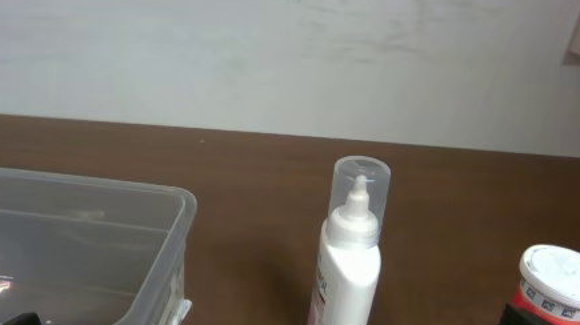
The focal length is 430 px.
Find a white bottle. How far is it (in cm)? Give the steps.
Pixel: (348, 257)
Opposite edges: (316, 274), (375, 283)
Apparent size = sqrt((375 - 316)^2 + (283 - 274)^2) = 60 px
True size ≈ 3.5 cm
Depth = focal length * true size / apparent size = 430 * 3.5 / 60 = 25.1 cm
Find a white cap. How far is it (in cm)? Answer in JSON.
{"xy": [566, 275], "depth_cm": 17.1}
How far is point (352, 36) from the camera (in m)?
0.56
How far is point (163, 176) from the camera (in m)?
0.51
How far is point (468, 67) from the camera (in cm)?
56.4
